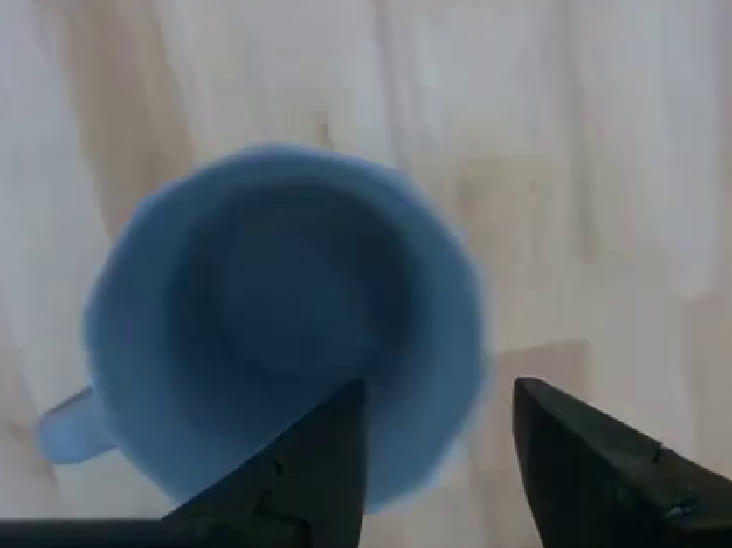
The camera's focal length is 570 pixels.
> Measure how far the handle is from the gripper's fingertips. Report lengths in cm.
17.0 cm.
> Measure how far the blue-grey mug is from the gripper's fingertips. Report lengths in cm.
11.3 cm.
